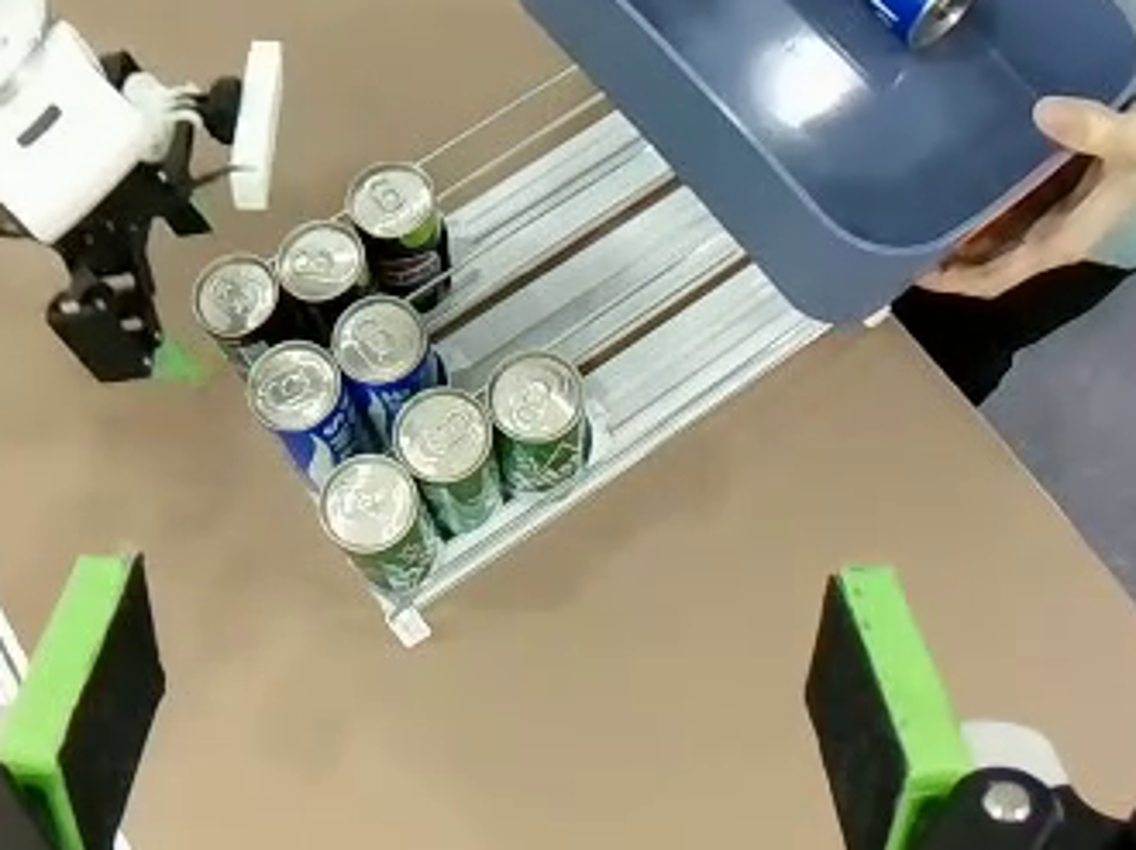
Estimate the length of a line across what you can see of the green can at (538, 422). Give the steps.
Actual size ≈ 4.7 cm
Edges: (496, 429), (585, 416)
Size in pixels = √((585 - 496)² + (429 - 416)²) = 90 px
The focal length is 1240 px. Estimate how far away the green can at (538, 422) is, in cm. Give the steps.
Distance = focal length × actual size / size in pixels = 1240 × 4.7 / 90 = 64.8 cm
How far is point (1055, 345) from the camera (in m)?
1.684
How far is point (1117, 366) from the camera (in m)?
1.660
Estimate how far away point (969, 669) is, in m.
0.685
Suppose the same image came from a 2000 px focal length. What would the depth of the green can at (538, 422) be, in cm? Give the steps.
Distance = focal length × actual size / size in pixels = 2000 × 4.7 / 90 = 104.4 cm
